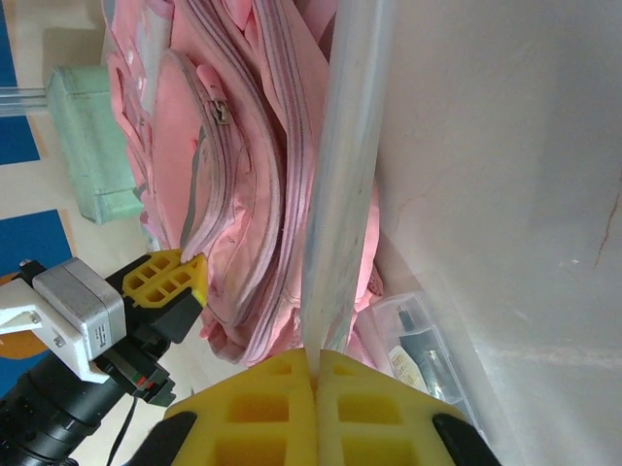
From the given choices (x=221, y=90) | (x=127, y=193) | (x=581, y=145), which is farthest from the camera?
(x=127, y=193)

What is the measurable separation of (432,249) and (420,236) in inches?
0.43

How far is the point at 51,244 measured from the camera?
770mm

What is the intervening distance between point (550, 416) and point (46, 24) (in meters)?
0.835

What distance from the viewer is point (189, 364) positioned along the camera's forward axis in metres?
0.770

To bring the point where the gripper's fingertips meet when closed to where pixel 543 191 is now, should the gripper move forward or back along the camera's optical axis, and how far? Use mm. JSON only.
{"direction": "forward", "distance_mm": 73}

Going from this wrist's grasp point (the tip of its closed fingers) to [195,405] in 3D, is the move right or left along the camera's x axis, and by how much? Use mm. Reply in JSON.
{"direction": "left", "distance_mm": 21}

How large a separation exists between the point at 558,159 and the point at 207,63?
204 mm

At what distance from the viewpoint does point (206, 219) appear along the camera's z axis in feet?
0.853

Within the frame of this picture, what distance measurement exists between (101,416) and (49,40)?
0.698 meters

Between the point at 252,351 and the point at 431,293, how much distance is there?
0.453 feet

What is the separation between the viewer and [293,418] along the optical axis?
0.204ft

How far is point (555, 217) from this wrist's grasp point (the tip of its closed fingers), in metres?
0.135

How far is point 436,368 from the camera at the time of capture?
0.796 ft

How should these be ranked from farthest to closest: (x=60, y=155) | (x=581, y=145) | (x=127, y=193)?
(x=60, y=155)
(x=127, y=193)
(x=581, y=145)

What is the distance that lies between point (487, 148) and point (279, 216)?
120 mm

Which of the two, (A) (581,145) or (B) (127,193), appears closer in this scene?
(A) (581,145)

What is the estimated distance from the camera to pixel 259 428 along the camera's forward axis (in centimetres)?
6.0

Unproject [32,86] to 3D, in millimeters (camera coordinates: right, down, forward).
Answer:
(-563, -296, 770)

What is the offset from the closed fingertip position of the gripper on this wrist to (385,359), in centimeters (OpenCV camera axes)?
(5.6, 6.1, 18.7)

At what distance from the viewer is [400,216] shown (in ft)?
0.769

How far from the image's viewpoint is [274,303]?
258mm

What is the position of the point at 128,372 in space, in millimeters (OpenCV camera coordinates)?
(-110, 87, 232)

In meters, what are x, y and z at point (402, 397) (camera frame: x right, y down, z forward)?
(0.017, 0.030, 0.069)

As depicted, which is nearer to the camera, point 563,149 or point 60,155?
point 563,149

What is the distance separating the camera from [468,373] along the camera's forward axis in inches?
8.83

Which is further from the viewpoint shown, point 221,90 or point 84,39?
point 84,39
